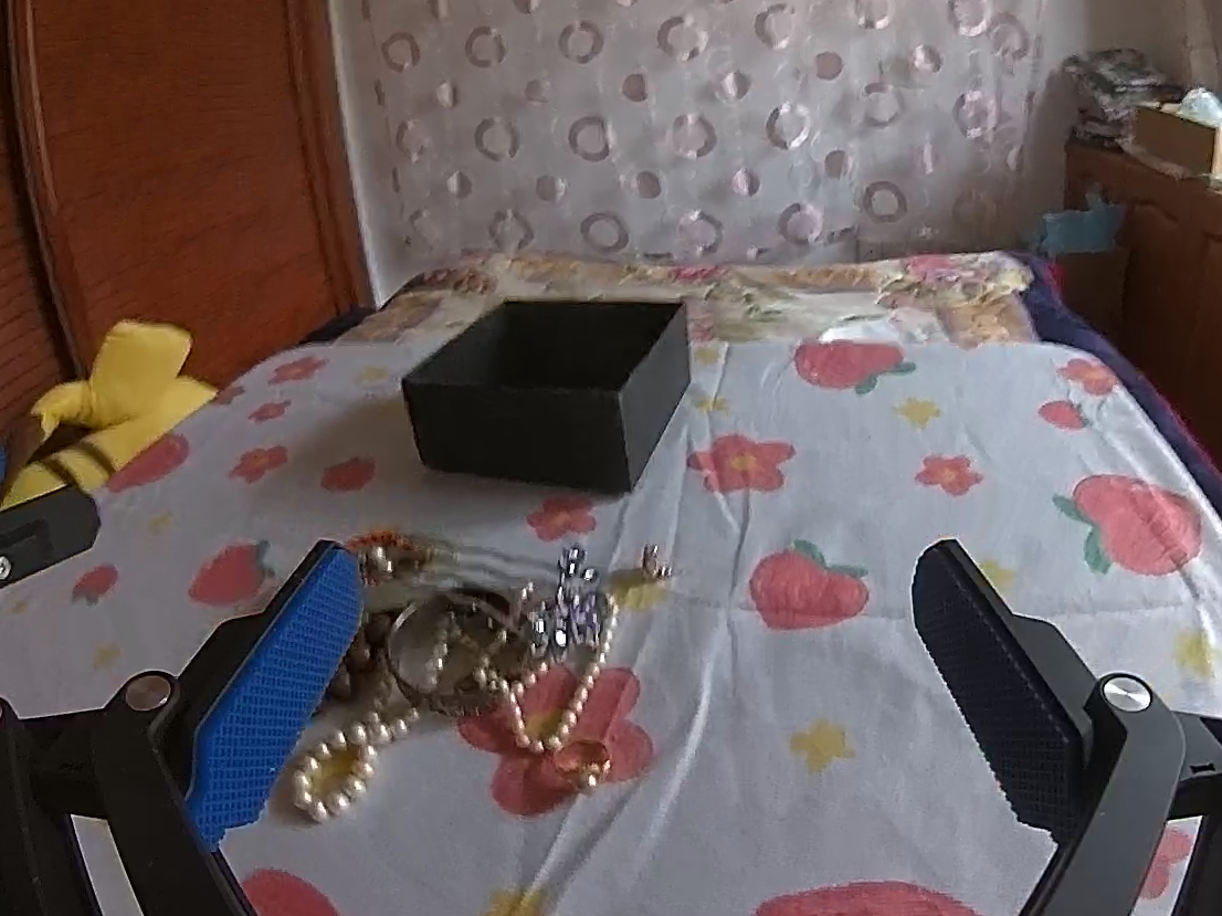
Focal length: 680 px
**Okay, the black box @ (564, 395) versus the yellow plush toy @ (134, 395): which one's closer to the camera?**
The black box

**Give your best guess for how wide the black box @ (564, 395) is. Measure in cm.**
About 15.5 cm

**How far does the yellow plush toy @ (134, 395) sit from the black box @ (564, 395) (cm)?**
About 65.1 cm

